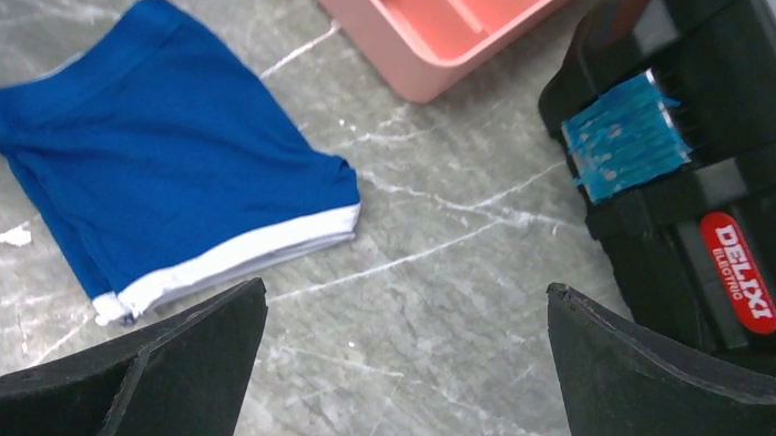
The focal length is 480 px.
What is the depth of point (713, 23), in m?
0.27
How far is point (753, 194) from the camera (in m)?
0.28
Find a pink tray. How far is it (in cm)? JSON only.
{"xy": [430, 18], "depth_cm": 41.1}
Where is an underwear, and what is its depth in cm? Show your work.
Pixel: (185, 192)
Edge pixels: (50, 228), (275, 102)
Size in the image = √((275 − 50)² + (228 − 102)²) = 258 px
Real size ≈ 17.8 cm
Depth = focal length × real size / size in the image = 480 × 17.8 / 258 = 33.1 cm
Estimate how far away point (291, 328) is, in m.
0.36
